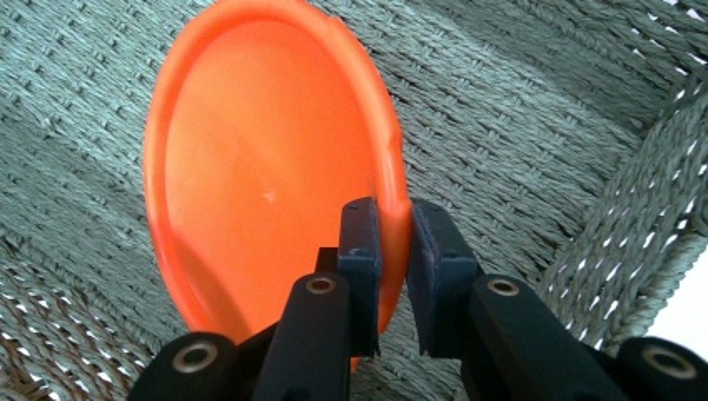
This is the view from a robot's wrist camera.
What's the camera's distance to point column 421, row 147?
18.4 cm.

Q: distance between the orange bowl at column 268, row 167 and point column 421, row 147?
7.9 cm.

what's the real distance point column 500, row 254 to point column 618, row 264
5.2 cm.

